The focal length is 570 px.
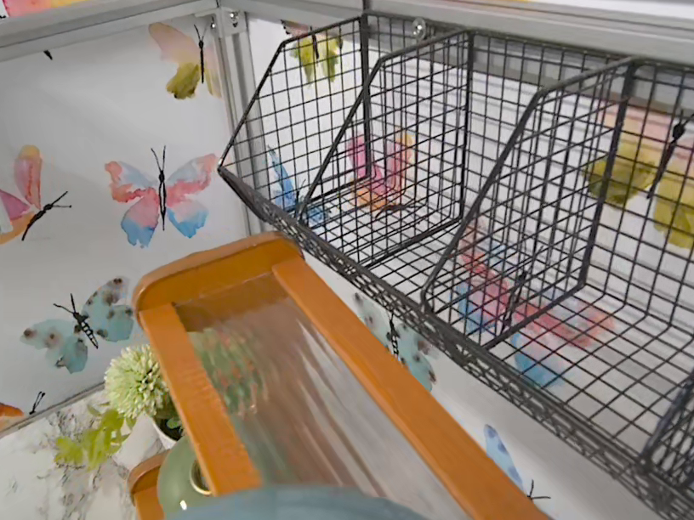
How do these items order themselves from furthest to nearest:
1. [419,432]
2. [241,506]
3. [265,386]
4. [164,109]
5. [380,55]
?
1. [164,109]
2. [380,55]
3. [265,386]
4. [419,432]
5. [241,506]

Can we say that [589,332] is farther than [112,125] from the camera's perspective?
No

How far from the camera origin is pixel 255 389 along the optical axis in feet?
0.89

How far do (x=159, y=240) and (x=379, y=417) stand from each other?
0.57 meters

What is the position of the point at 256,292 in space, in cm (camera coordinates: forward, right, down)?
(33.4, -5.5, 1.9)

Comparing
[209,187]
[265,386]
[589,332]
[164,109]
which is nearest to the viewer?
[265,386]

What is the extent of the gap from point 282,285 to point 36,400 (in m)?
0.57

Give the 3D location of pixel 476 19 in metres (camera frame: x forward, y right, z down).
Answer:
(0.384, 0.077, -0.137)

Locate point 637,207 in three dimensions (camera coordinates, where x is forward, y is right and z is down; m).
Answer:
(0.373, 0.171, -0.027)

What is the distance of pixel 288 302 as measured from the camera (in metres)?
0.33

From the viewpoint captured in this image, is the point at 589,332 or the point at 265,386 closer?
the point at 265,386

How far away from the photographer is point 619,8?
348 mm

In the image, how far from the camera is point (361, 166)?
53.8 cm

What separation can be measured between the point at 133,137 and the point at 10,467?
0.39 m

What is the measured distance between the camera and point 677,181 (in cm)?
35.1

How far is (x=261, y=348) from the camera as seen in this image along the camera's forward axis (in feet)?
0.97

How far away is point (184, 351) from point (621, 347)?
30.1 cm

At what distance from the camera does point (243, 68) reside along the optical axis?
0.70 m

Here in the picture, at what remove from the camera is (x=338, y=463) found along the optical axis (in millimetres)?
237

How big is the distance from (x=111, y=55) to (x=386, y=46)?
1.150 feet

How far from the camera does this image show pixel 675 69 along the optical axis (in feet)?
1.00

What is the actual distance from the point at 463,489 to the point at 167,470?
0.540ft
